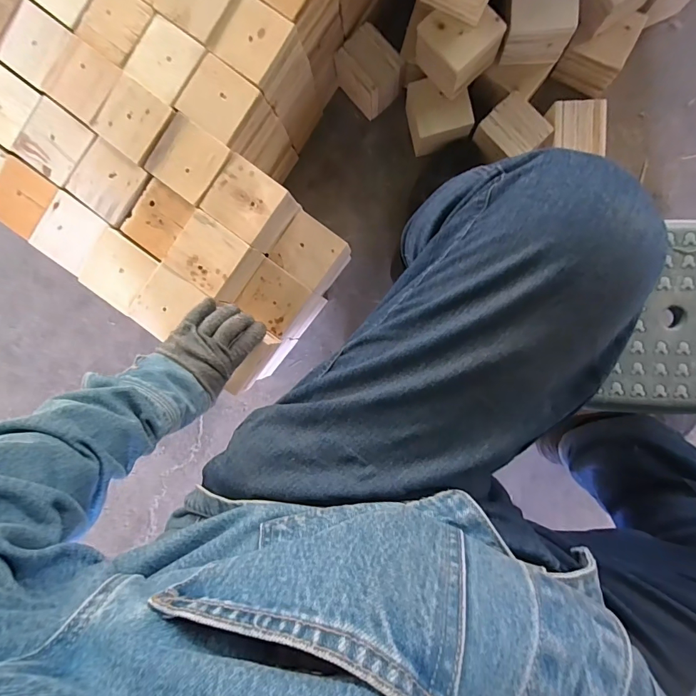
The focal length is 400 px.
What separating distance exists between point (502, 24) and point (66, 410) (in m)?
0.75

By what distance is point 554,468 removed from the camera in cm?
76.7

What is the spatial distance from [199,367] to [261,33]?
463 millimetres

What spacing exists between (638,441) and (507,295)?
1.663 ft

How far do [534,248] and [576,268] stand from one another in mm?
29

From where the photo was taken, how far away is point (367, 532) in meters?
0.20

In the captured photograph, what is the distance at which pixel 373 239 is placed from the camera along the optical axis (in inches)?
30.01

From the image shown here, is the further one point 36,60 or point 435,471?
point 36,60

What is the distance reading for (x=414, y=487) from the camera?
0.947 ft

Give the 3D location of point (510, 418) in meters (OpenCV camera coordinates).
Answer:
(0.121, 0.053, 0.299)

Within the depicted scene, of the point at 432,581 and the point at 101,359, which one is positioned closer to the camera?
the point at 432,581

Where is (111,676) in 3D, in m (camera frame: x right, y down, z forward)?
(-0.089, 0.125, 0.152)

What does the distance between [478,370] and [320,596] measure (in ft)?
0.56

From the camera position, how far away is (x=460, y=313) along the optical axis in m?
0.28

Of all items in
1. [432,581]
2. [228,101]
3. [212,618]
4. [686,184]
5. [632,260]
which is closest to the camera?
[212,618]

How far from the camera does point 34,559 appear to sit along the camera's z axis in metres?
0.24

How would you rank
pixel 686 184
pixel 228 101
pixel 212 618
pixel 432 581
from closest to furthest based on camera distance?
pixel 212 618, pixel 432 581, pixel 228 101, pixel 686 184

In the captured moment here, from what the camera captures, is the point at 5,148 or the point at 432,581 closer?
the point at 432,581

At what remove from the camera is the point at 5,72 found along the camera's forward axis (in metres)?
0.60

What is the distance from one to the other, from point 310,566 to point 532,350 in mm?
196

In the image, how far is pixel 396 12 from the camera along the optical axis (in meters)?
0.73

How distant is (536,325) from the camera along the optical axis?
0.875 ft

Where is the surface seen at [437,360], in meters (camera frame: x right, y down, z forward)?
(0.063, 0.009, 0.282)
